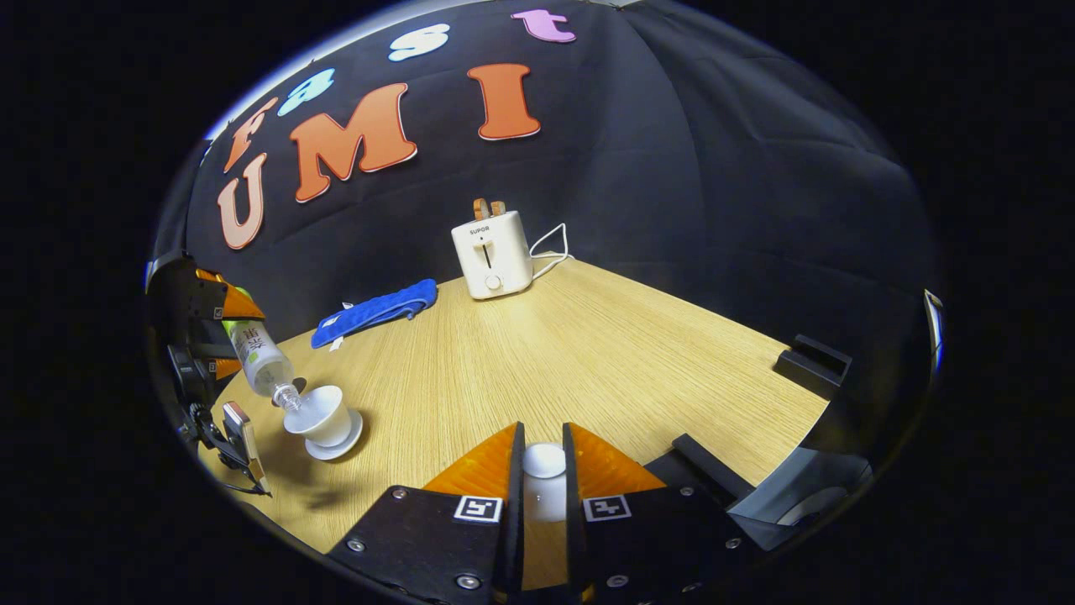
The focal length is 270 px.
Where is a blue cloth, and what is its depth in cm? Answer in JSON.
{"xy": [375, 310], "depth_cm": 58.1}
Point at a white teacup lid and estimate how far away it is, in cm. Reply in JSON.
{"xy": [543, 461], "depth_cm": 10.7}
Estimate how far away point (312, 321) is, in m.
0.652
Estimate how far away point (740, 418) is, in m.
0.139
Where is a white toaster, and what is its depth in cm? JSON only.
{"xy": [491, 255], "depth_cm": 51.8}
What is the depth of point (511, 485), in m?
0.082
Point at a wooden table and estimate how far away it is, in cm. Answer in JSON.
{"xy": [605, 353], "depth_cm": 27.4}
